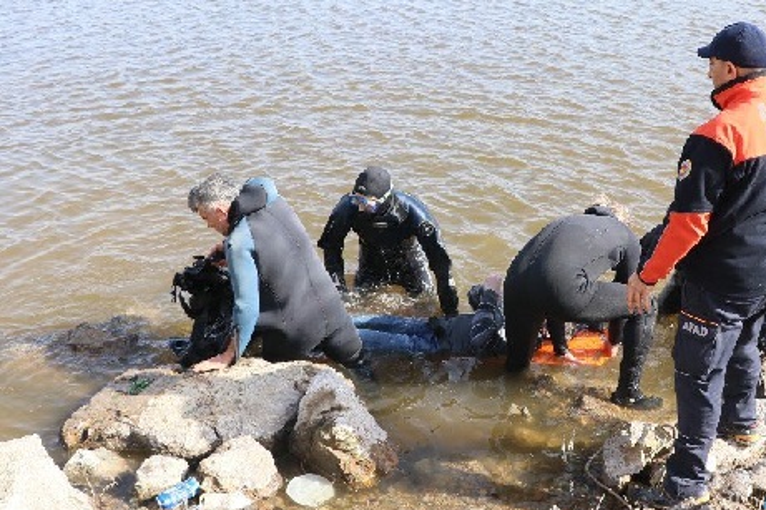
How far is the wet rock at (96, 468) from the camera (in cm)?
430.5
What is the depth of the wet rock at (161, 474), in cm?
412.9
